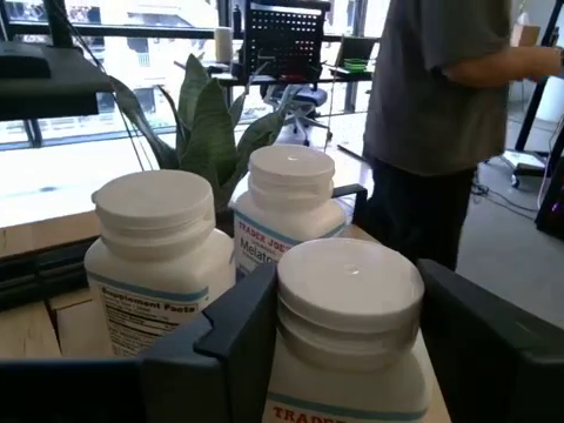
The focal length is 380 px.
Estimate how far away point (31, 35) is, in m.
2.685
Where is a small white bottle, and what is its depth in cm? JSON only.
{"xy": [351, 374], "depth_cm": 8.8}
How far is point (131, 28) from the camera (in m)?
3.048
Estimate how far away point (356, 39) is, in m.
2.626
